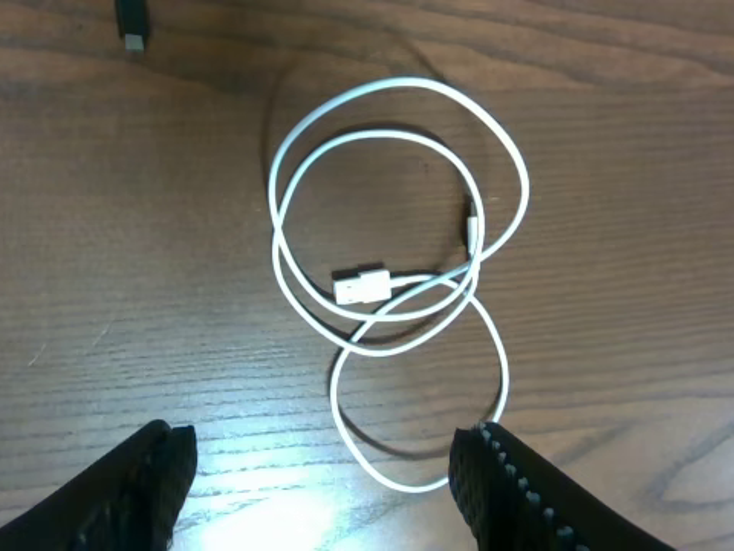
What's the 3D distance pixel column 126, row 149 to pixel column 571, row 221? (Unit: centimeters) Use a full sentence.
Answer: Taking depth into account, pixel column 126, row 149 and pixel column 571, row 221 are 21.5 centimeters apart.
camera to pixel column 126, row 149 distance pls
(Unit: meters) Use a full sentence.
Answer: In this image, the depth of pixel column 126, row 149 is roughly 0.197 meters.
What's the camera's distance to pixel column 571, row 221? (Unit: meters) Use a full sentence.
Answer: The z-distance from the camera to pixel column 571, row 221 is 0.263 meters.
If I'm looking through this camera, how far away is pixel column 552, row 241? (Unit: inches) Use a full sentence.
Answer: The estimated depth of pixel column 552, row 241 from the camera is 10.2 inches.
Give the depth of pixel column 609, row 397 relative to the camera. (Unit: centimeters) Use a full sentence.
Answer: The distance between the lens and pixel column 609, row 397 is 27.8 centimeters.
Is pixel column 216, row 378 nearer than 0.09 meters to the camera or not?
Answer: No.
